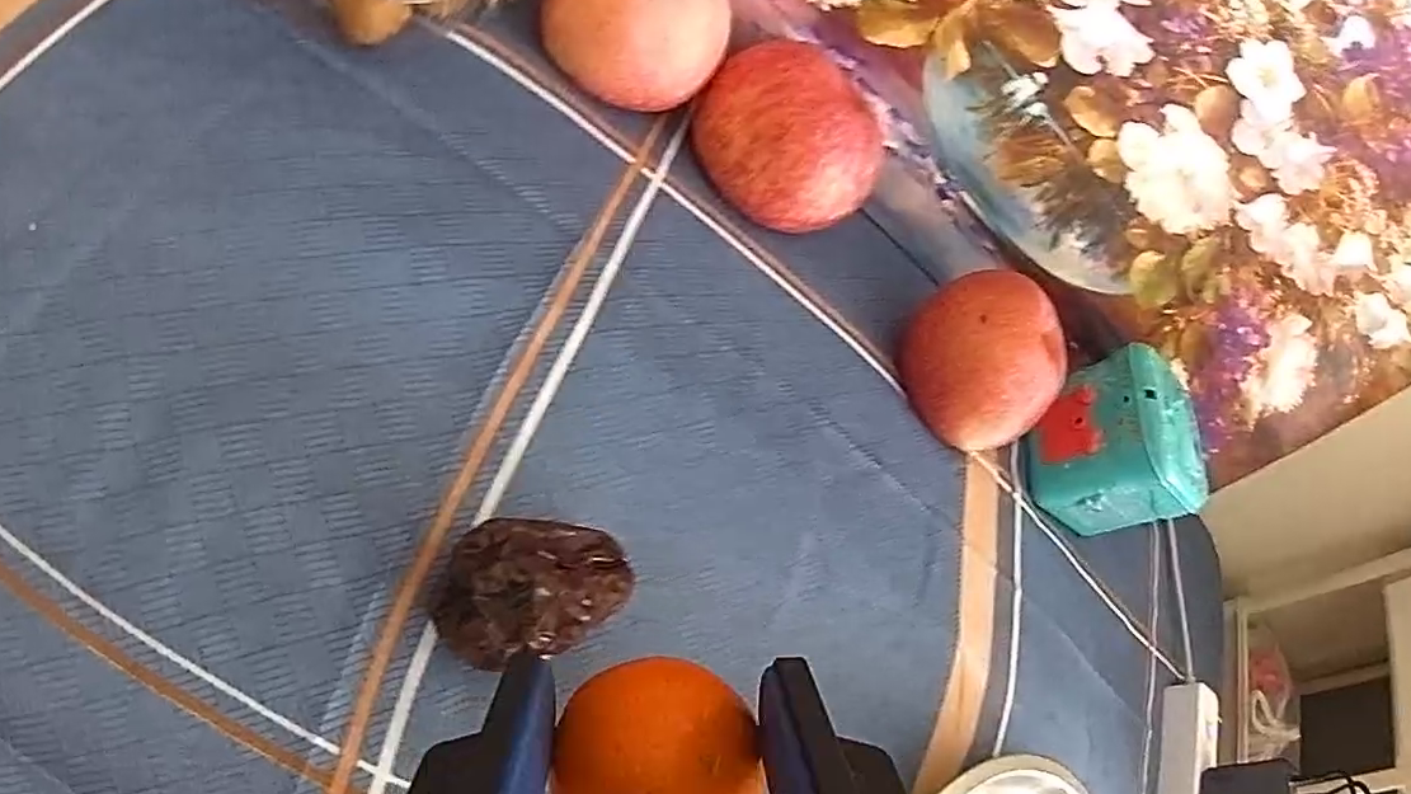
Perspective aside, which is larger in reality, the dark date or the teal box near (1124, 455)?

teal box

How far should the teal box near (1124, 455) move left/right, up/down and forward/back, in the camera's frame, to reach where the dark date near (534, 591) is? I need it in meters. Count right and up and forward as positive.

[-0.262, -0.035, -0.157]

